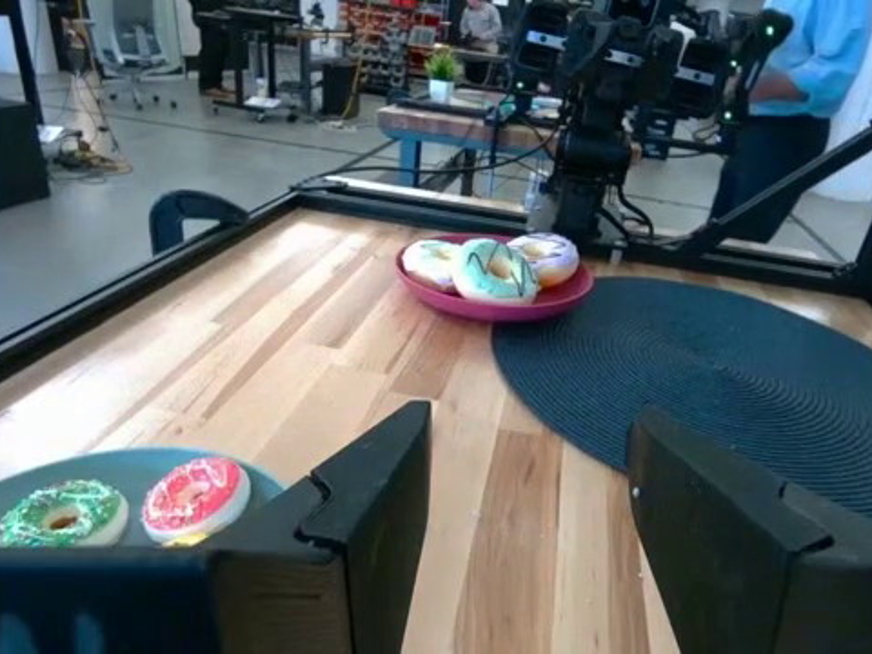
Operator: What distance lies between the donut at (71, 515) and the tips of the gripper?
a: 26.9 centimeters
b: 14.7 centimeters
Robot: a
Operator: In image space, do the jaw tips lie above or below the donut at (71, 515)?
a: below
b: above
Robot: b
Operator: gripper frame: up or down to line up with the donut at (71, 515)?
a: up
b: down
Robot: b
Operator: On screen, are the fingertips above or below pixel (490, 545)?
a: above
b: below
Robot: a
